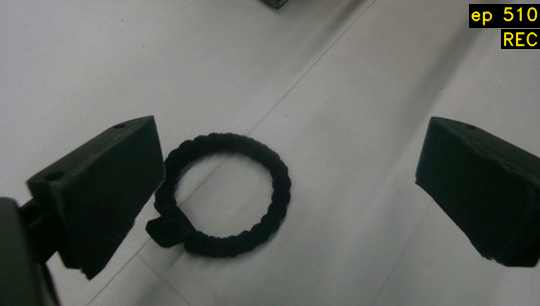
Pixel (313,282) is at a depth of 12.1 cm.
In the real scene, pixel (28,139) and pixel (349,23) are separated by 18.3 cm, point to point.
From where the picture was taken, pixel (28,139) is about 13.0 cm away.
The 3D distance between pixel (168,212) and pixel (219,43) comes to 9.6 cm.
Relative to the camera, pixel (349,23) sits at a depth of 16.8 cm.
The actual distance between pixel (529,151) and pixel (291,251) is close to 14.2 cm.
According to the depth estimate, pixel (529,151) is 15.0 cm from the camera.
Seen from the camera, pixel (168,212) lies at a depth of 11.9 cm.
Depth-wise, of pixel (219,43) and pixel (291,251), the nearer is pixel (291,251).
